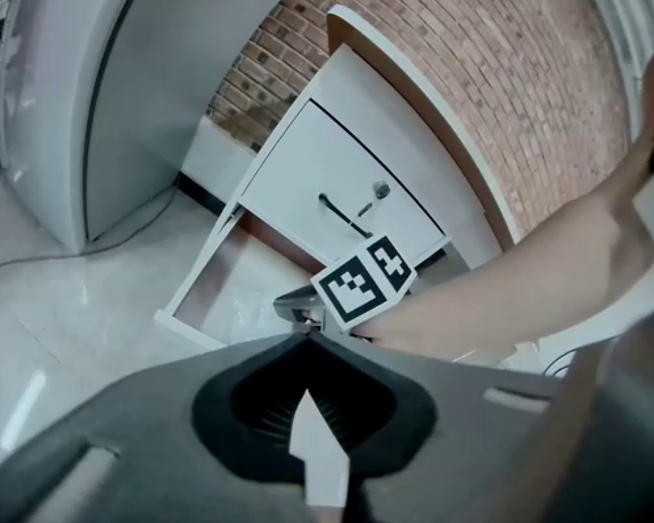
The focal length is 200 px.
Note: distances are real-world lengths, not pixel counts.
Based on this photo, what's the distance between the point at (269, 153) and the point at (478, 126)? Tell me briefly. I get 0.922 m.
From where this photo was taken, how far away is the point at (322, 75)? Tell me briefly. Close to 0.179 m.
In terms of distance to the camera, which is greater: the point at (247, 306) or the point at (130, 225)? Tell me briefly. Looks like the point at (130, 225).
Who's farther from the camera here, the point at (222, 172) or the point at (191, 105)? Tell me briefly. It would be the point at (222, 172).
